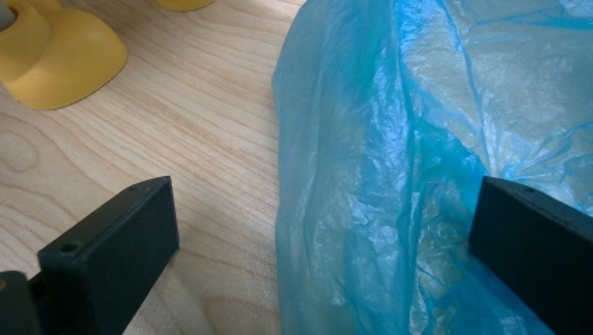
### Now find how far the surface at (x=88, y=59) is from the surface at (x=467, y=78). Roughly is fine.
It's about 15 cm.

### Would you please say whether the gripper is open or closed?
The gripper is open, with its two dark fingers spread wide apart.

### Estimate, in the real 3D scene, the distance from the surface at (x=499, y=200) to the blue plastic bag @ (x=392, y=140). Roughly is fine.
Roughly 3 cm.

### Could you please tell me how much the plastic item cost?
Sorry, I can't tell its price from the photo.

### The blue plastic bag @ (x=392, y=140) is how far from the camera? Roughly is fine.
I'd estimate 8 cm.

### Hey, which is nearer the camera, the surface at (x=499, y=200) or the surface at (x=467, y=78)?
The surface at (x=499, y=200) is closest.

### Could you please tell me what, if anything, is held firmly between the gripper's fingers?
Nothing appears to be held firmly between the gripper's fingers.

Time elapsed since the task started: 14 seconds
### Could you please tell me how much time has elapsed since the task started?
14 seconds have elapsed since the task started.

